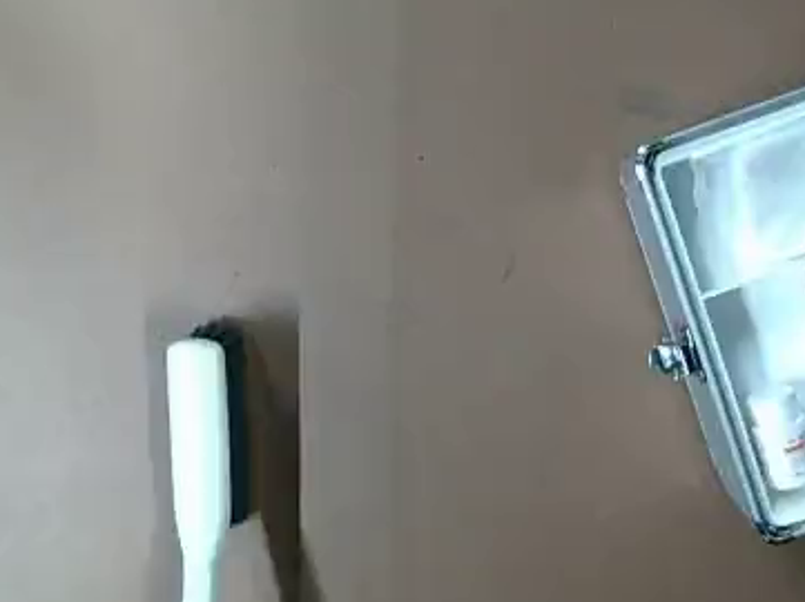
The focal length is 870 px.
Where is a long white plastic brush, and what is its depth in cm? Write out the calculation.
Pixel: (199, 404)
Opposite edges: (172, 495), (230, 493)
Apparent span = sqrt((230 - 172)**2 + (495 - 493)**2) = 58 px
True span ~ 4.2 cm
Depth = focal length * true span / apparent span = 870 * 4.2 / 58 = 63.0 cm
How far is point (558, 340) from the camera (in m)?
0.619
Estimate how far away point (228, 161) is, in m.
0.605
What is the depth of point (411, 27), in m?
0.594
